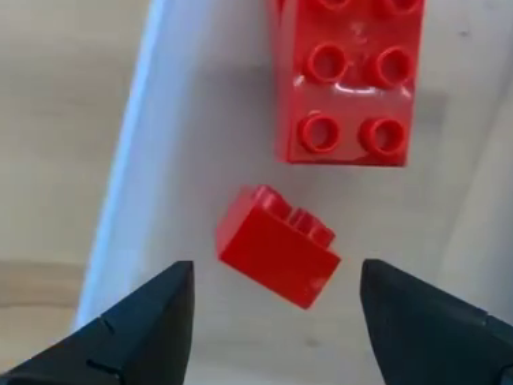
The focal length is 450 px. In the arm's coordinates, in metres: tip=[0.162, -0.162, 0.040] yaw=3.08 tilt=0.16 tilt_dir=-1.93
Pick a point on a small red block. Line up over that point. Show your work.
Small red block: at (279, 246)
Going straight down, the gripper lands at: (280, 256)
Error right in the picture ≈ 0.000 m
Error up in the picture ≈ 0.003 m
Picture right, in the arm's axes = (cos(yaw), sin(yaw)) = (cos(3.08), sin(3.08)) = (-0.998, 0.062)
Picture up, in the arm's axes = (-sin(yaw), cos(yaw)) = (-0.062, -0.998)
Move = error right · picture right + error up · picture up = 0.000 · (-0.998, 0.062) + 0.003 · (-0.062, -0.998) = (0.000, -0.003) m
Goal = tip + move = (0.162, -0.162) + (0.000, -0.003) = (0.162, -0.165) m
Length of the move = √(0.000² + (-0.003)²) = 0.003 m
Lined up before the move (within 0.02 m)? 0.003 < 0.02, so yes
